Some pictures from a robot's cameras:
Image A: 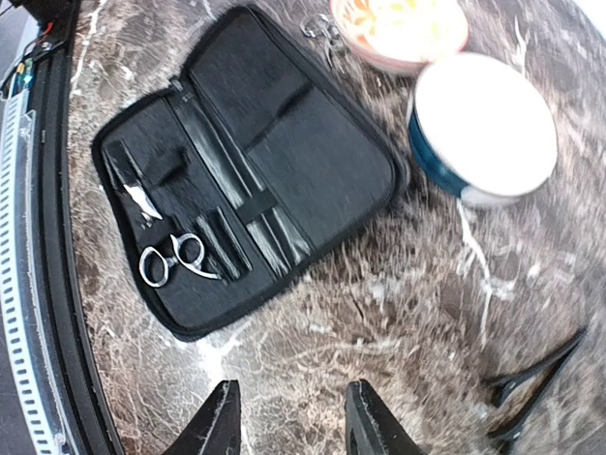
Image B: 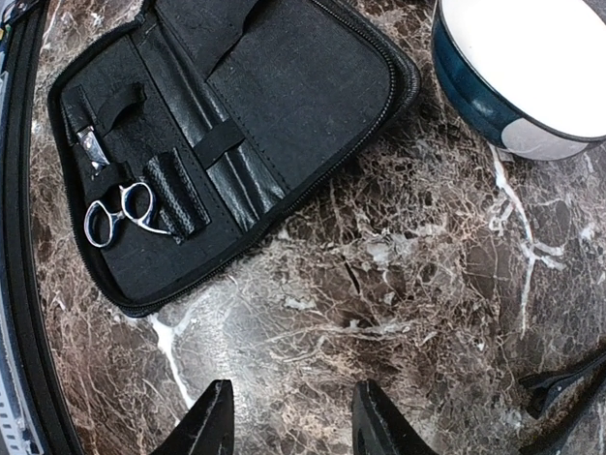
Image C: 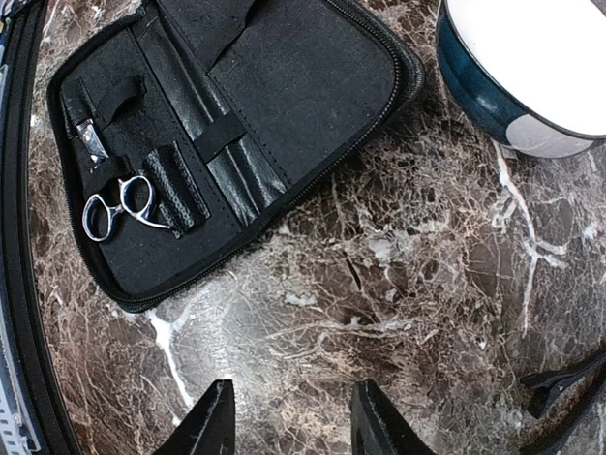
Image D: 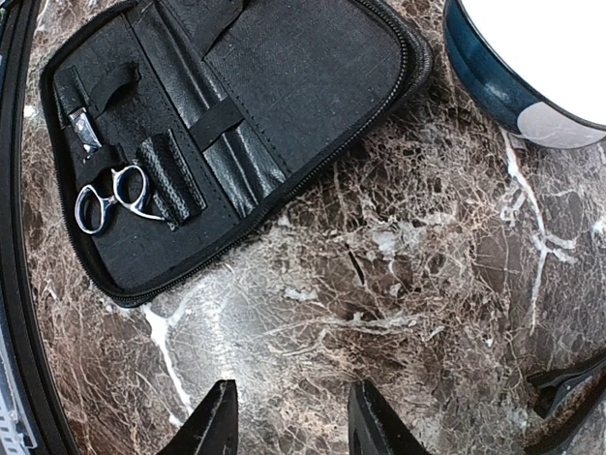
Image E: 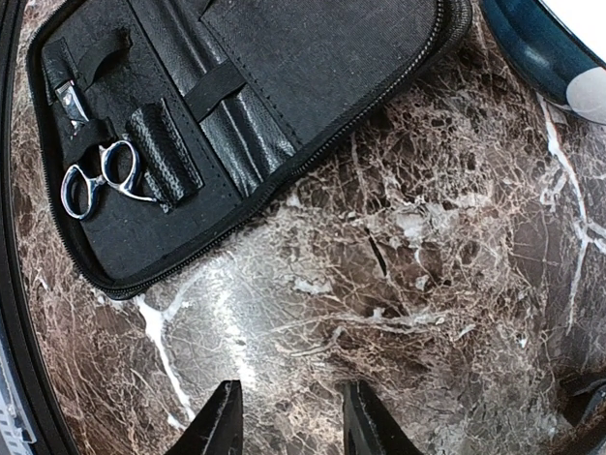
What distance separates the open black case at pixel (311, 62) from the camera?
118 mm
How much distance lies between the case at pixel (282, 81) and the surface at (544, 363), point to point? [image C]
214 mm
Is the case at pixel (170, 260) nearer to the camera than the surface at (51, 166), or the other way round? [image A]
the case at pixel (170, 260)
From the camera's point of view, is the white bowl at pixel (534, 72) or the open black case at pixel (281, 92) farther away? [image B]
the open black case
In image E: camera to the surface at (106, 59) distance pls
149 mm
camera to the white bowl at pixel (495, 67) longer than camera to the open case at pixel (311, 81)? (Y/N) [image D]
N
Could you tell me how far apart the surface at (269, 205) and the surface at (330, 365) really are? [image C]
88 mm
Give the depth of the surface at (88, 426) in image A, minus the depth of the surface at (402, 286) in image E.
83 mm
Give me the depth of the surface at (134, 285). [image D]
167 mm
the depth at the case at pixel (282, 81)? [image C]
158 mm
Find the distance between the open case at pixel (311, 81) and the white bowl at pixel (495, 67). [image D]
80 mm
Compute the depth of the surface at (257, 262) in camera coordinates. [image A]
237 mm
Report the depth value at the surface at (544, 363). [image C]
145 mm
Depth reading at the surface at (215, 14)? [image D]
160 mm
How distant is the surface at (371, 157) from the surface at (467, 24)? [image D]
81 mm
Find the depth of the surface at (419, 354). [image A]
221 mm
